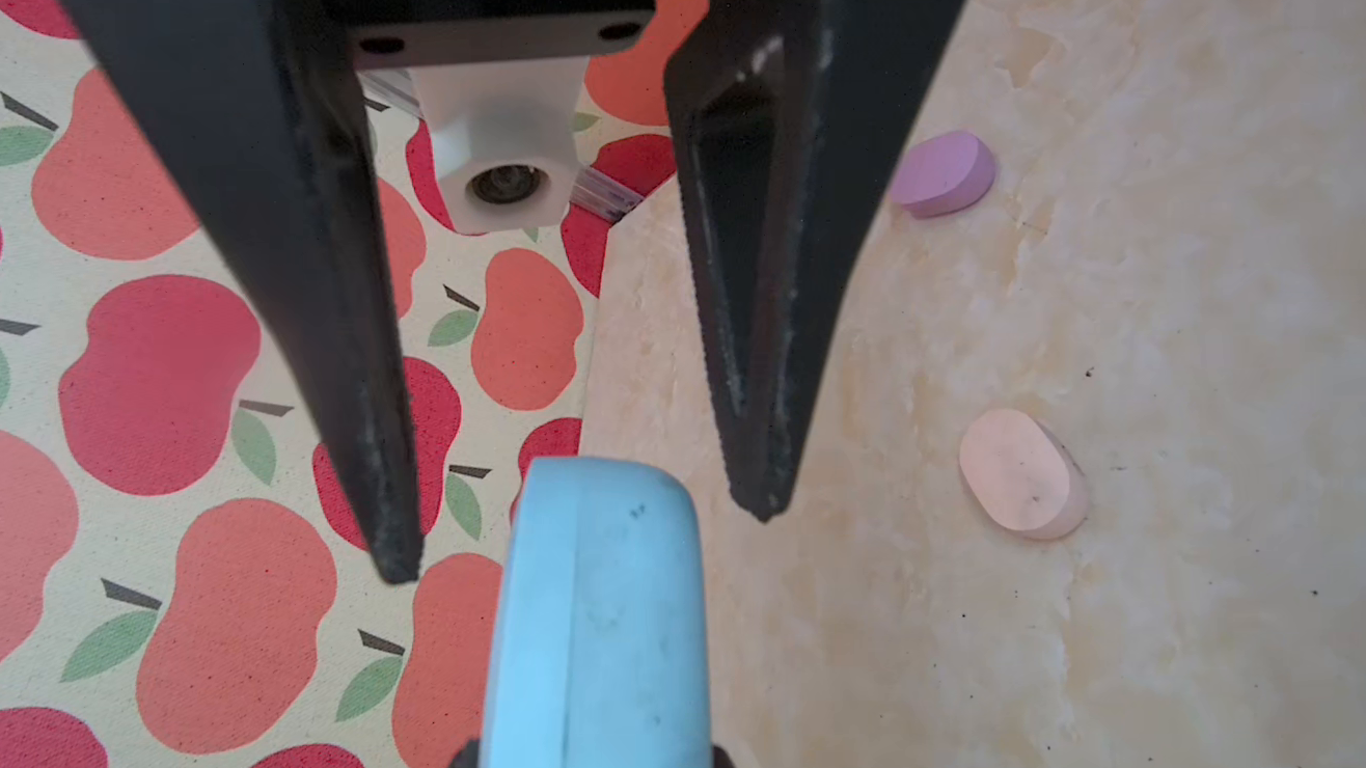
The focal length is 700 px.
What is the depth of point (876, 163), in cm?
7.6
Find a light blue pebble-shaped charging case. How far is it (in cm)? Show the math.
Pixel: (598, 711)
Opposite edges: (484, 714), (708, 714)
Size in the image = 708 − 484 = 224 px
Physical size ≈ 2.7 cm
Distance = focal length × physical size / size in the image = 700 × 2.7 / 224 = 8.4 cm
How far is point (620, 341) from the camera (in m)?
0.745
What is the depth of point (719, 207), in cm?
10.2
